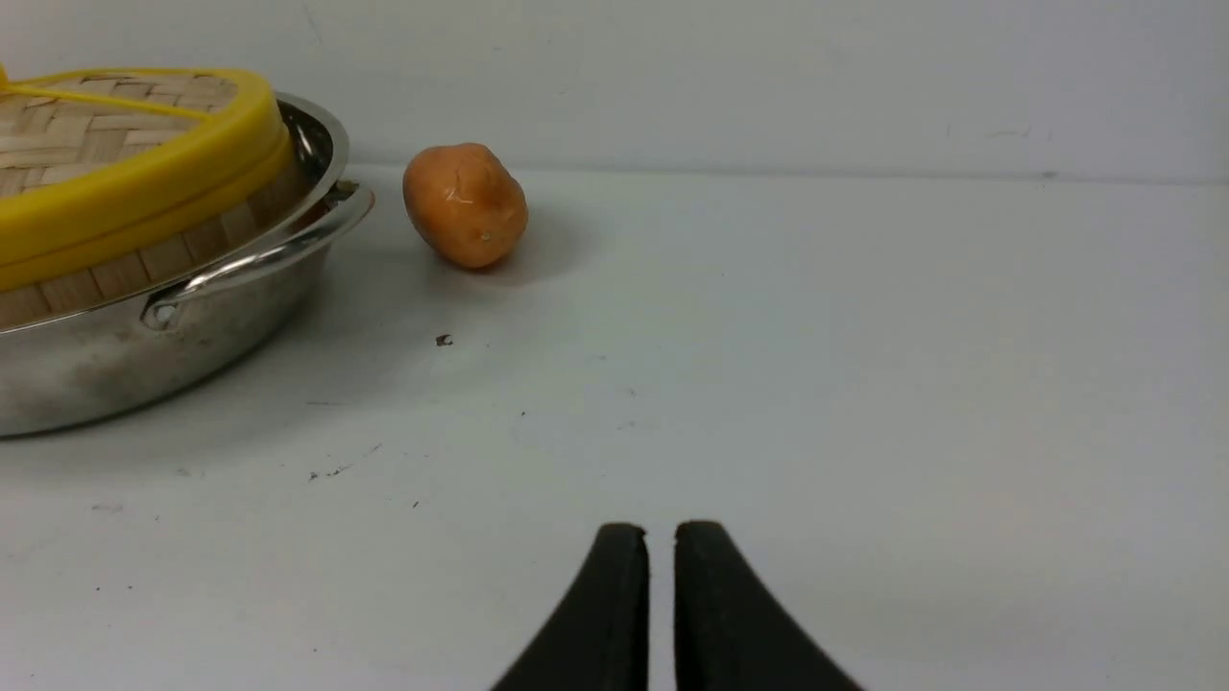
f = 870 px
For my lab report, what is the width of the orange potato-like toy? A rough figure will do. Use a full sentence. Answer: The width across the orange potato-like toy works out to 7cm.
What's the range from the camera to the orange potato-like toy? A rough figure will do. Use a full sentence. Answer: From the lens, the orange potato-like toy is about 44cm away.
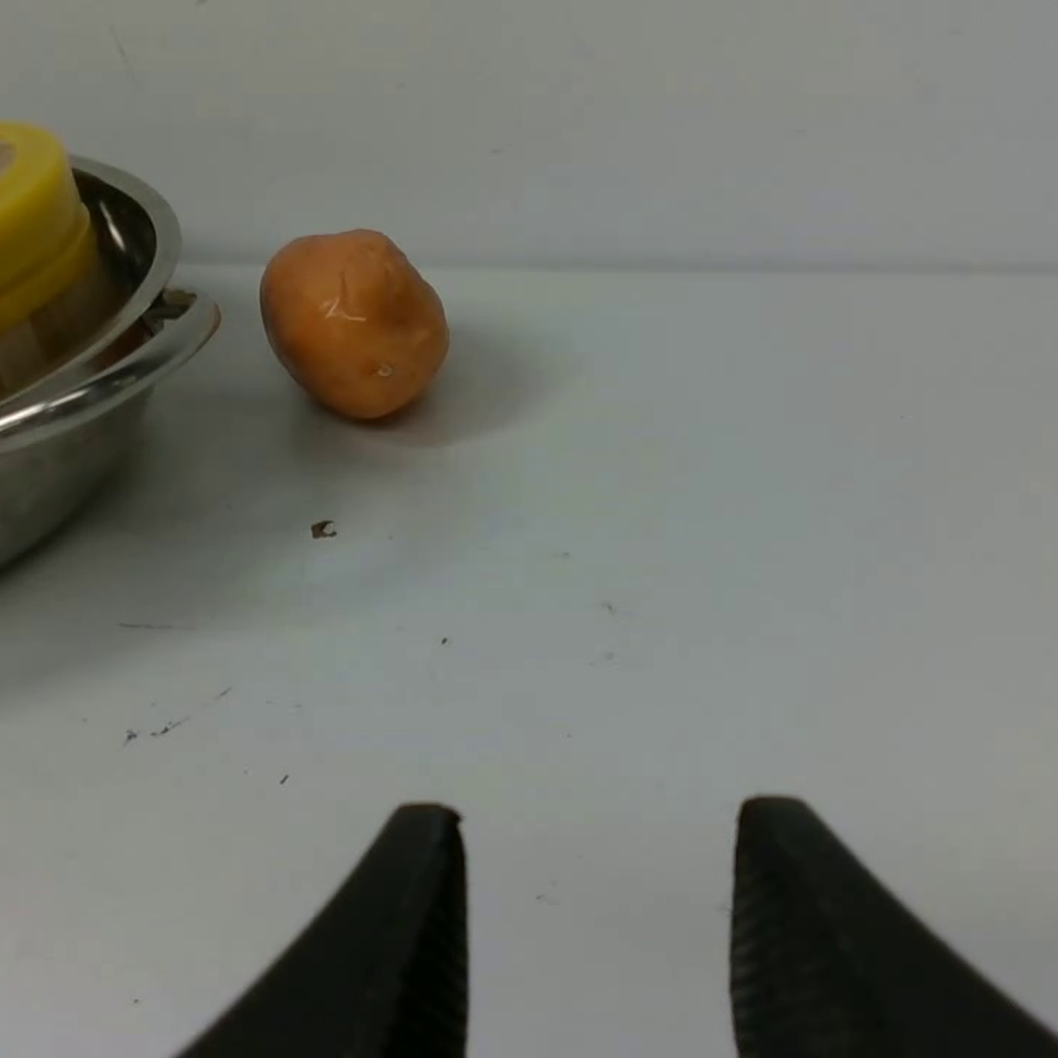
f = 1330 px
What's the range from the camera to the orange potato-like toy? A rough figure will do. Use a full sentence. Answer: From the lens, the orange potato-like toy is about 44cm away.
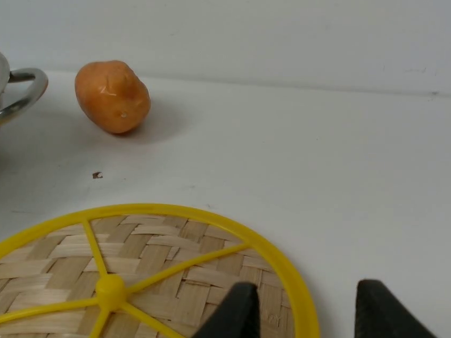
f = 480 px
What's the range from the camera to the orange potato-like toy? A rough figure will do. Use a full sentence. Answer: From the lens, the orange potato-like toy is about 42cm away.
